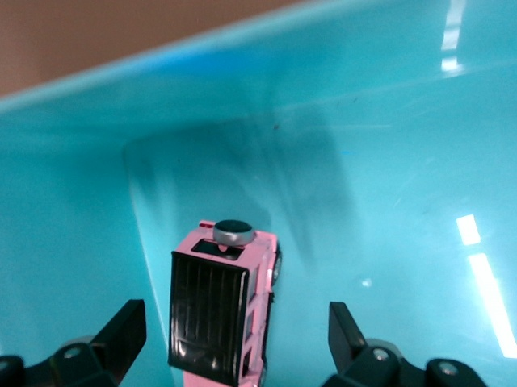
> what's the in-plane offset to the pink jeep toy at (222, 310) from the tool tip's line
Left: 10 mm; down: 3 mm
